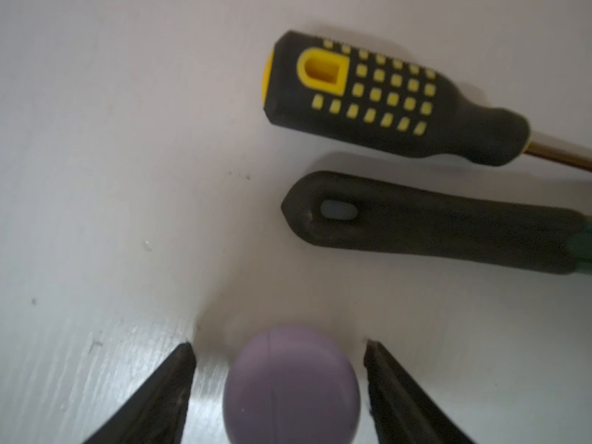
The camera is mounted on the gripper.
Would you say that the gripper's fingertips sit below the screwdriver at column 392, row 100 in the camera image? yes
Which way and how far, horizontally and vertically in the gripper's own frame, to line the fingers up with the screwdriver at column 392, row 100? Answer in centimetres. right: 3.5 cm / up: 8.2 cm
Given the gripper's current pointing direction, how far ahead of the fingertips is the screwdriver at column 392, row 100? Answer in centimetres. 2.0 cm
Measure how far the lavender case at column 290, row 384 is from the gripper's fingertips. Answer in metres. 0.012 m
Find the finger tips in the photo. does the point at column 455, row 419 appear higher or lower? lower
